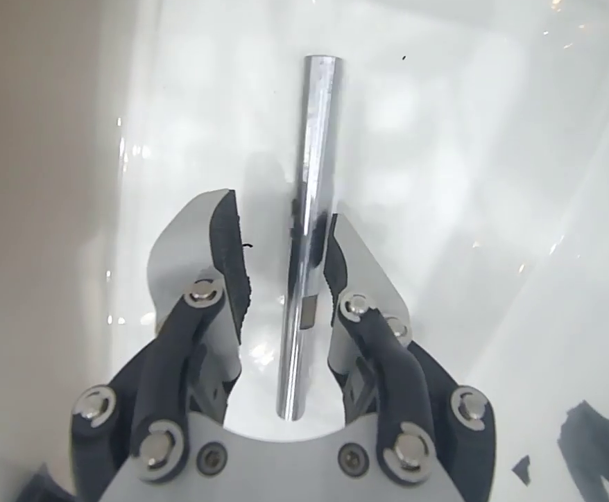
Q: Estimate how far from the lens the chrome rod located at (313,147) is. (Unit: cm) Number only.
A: 12
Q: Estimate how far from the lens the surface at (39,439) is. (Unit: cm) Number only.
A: 14
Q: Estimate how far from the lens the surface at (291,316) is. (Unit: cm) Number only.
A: 14
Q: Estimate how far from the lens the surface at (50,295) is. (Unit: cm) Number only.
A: 13
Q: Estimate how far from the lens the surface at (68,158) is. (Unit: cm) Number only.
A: 11
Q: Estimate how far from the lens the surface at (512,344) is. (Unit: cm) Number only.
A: 14
